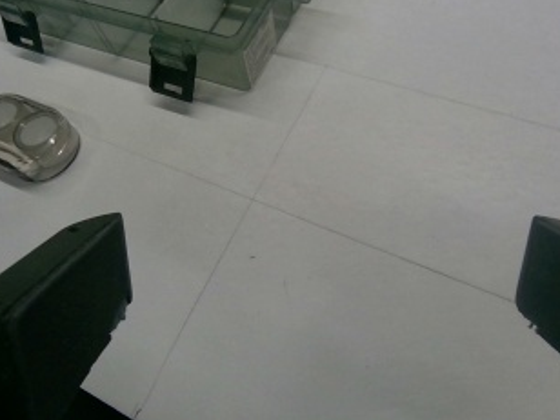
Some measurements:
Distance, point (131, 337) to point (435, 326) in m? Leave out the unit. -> 0.132
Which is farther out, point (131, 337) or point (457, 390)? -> point (131, 337)
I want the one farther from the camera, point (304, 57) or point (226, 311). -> point (304, 57)
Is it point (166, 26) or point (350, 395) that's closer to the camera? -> point (350, 395)
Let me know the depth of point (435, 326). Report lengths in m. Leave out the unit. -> 0.163
